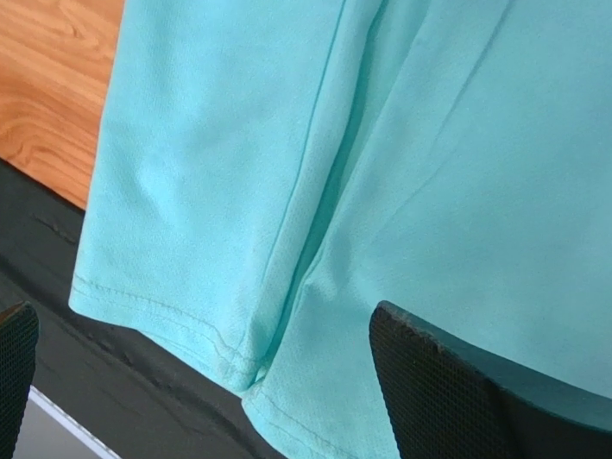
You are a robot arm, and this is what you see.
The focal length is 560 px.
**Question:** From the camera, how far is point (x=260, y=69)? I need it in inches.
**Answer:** Estimated at 8.9 inches.

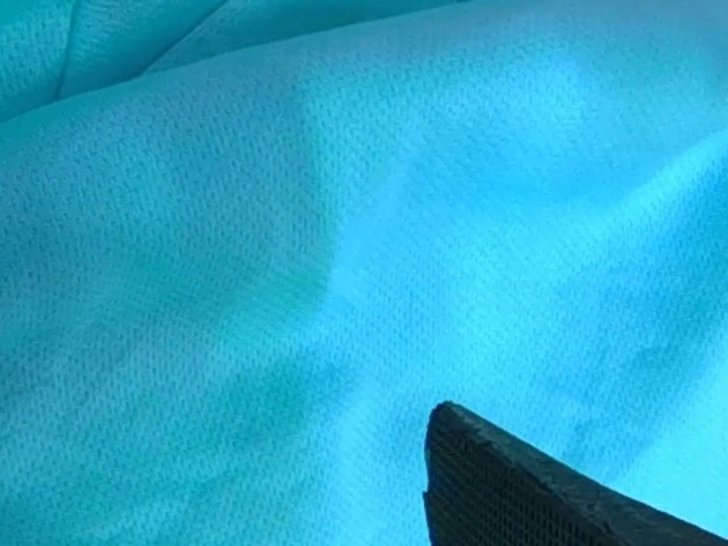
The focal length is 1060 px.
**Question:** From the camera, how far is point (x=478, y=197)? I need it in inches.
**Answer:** Estimated at 7.4 inches.

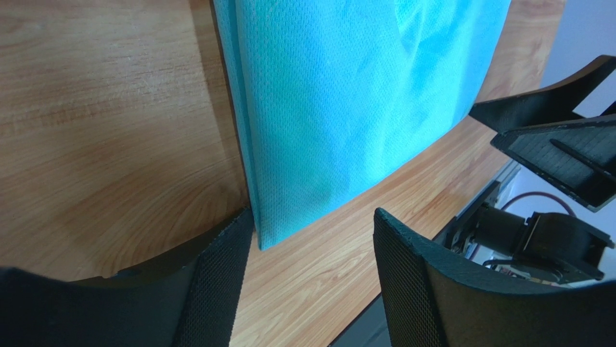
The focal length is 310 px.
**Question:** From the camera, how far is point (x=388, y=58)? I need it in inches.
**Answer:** Estimated at 6.2 inches.

